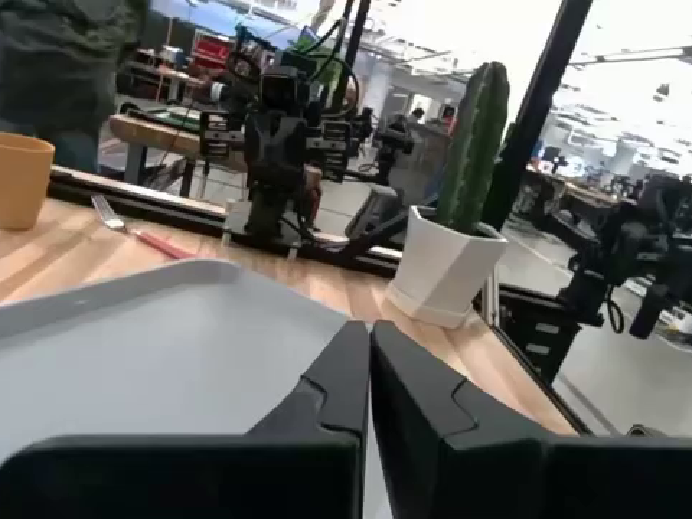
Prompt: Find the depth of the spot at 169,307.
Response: Its depth is about 0.497 meters.

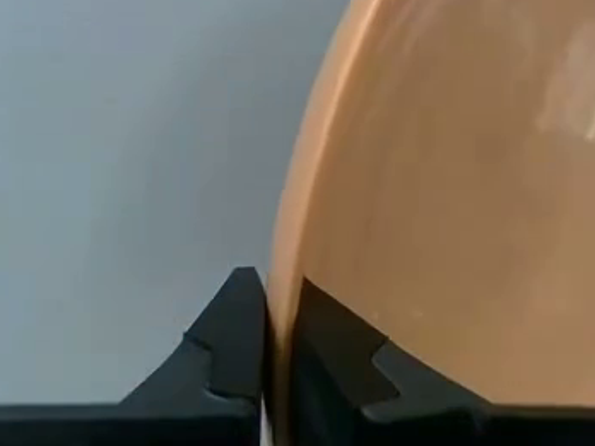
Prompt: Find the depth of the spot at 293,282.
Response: Its depth is about 0.094 meters.

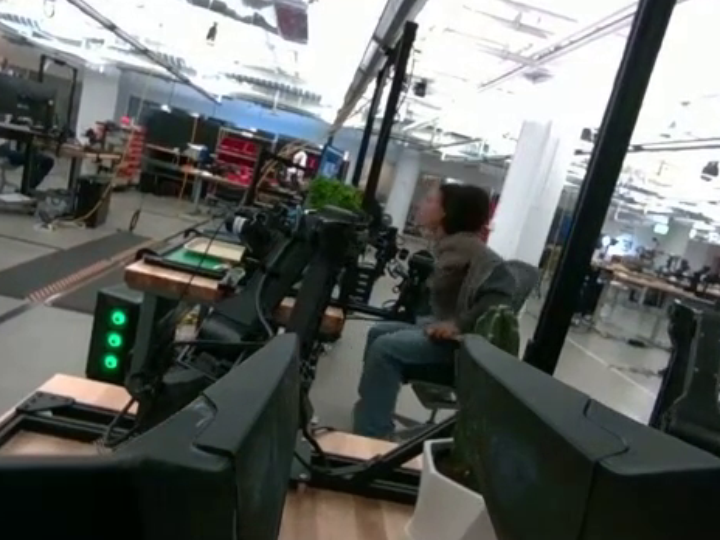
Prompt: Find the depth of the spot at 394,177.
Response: Its depth is about 5.684 meters.

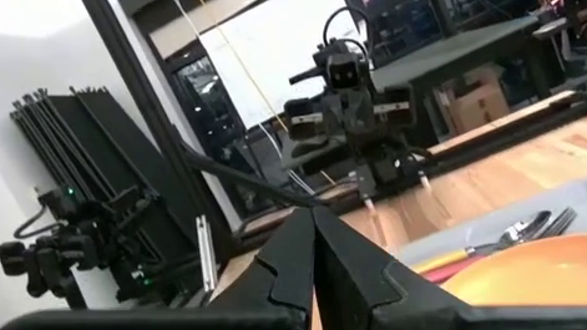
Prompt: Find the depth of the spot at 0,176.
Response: Its depth is about 2.625 meters.

